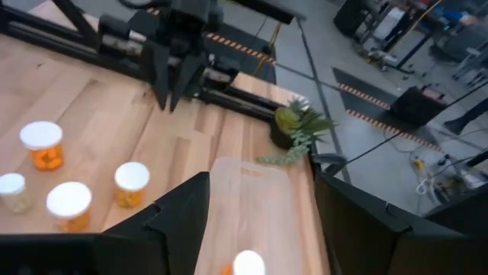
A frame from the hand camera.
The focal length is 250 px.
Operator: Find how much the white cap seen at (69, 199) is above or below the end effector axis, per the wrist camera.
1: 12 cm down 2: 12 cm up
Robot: 1
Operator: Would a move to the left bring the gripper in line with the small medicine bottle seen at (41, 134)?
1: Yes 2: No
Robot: 1
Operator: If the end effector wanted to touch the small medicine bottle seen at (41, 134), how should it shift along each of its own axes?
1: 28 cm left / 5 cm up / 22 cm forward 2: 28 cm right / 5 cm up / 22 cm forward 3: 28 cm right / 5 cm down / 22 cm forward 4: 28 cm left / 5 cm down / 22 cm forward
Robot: 4
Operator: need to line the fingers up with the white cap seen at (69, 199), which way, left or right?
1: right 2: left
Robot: 2
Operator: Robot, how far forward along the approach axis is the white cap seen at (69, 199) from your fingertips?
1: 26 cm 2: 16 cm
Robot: 2
